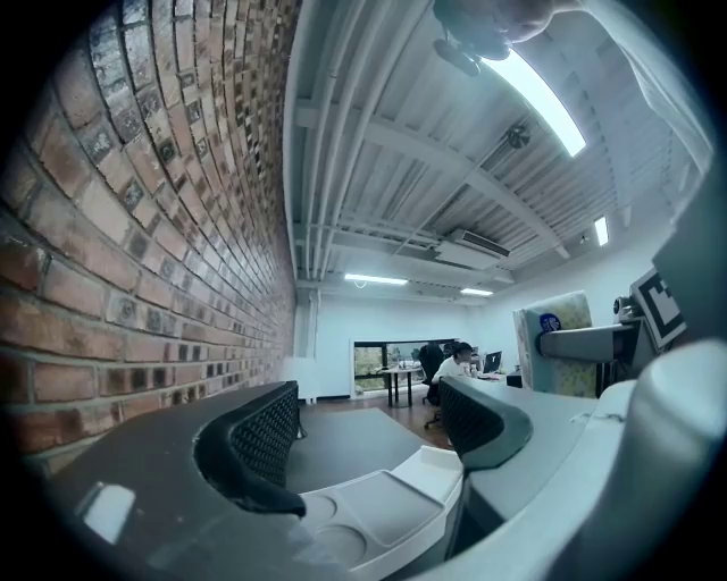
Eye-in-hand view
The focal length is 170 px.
<question>how far apart the point at [427, 367] and the point at [514, 270]
Give it in m.</question>
<answer>roughly 3.91 m</answer>
<question>please estimate depth for the point at [490, 255]
Give it in m.</question>
<answer>roughly 2.69 m</answer>
<question>The point at [514, 270] or the point at [427, 367]: which one is nearer the camera?</question>
<answer>the point at [427, 367]</answer>
<question>Can you see whether the point at [386, 229] or the point at [266, 375] is farther from the camera?</question>
<answer>the point at [386, 229]</answer>
<question>Which is at less depth: the point at [384, 162] or the point at [341, 310]?</question>
<answer>the point at [384, 162]</answer>
